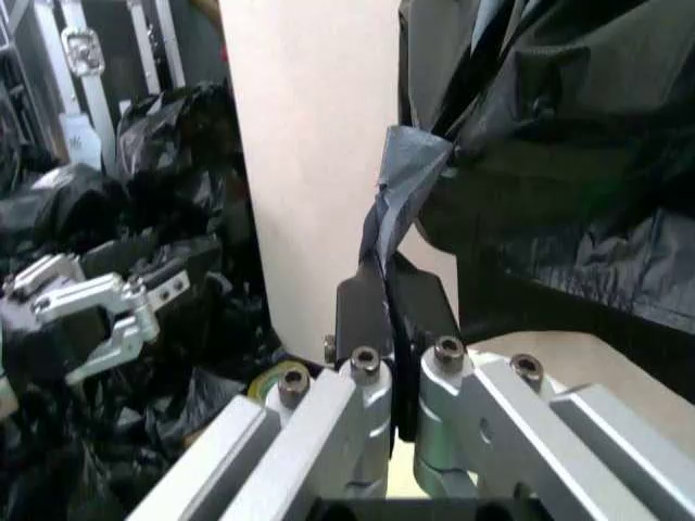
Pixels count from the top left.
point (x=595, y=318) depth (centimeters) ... 45
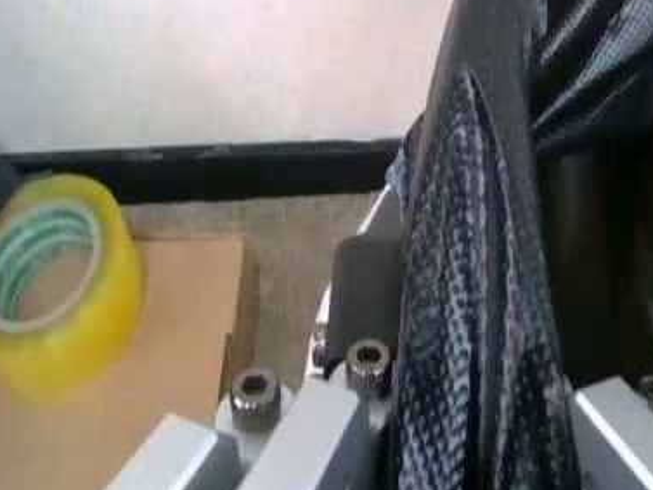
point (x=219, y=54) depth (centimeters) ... 46
